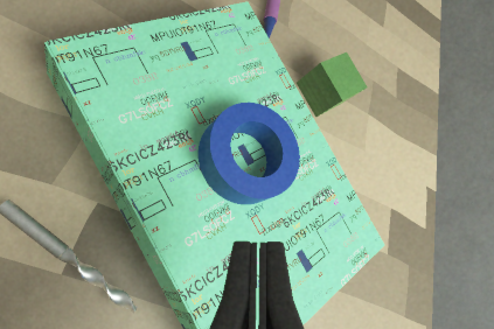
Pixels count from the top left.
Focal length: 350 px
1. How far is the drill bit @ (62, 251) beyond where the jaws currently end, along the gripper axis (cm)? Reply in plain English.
Close to 3.0 centimetres.
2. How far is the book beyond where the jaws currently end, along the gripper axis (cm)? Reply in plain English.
Close to 5.6 centimetres.
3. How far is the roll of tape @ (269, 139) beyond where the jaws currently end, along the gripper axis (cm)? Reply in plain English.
Close to 9.2 centimetres.
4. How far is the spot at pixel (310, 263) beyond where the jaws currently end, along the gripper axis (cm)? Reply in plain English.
Close to 5.0 centimetres.
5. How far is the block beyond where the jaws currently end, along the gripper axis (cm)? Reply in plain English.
Close to 16.4 centimetres.
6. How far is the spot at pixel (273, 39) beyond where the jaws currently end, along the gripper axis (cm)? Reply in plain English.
Close to 21.3 centimetres.
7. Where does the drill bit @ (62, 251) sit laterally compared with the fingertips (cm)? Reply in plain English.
9.7 centimetres left to line up with the drill bit @ (62, 251).
